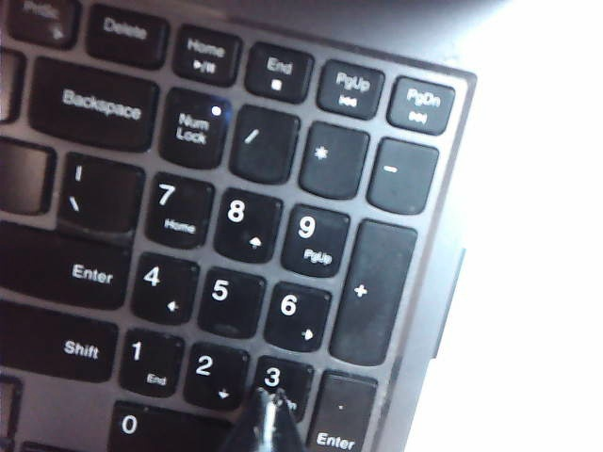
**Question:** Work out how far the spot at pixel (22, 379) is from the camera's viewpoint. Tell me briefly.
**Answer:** Maybe 10.3 cm.

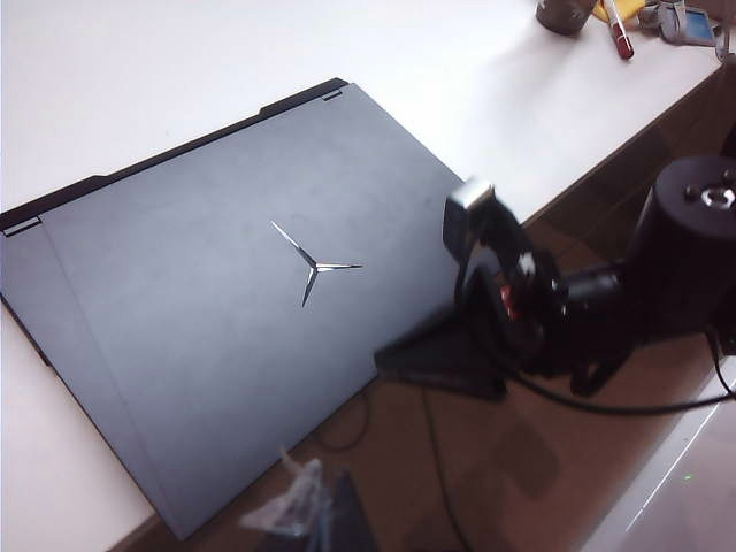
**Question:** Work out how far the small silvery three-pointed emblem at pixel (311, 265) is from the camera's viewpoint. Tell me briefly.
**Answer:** Maybe 41.0 cm.

